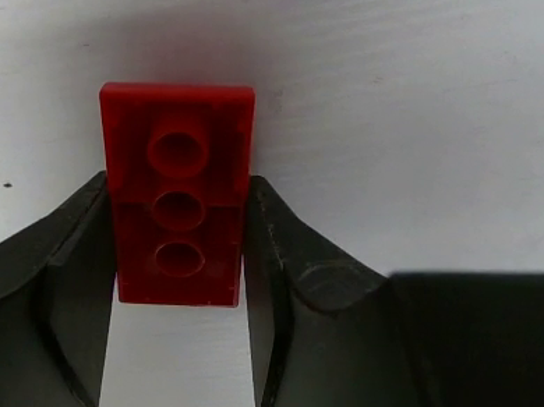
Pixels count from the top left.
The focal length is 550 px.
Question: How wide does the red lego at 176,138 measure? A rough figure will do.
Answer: 3 cm

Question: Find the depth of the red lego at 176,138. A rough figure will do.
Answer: 12 cm

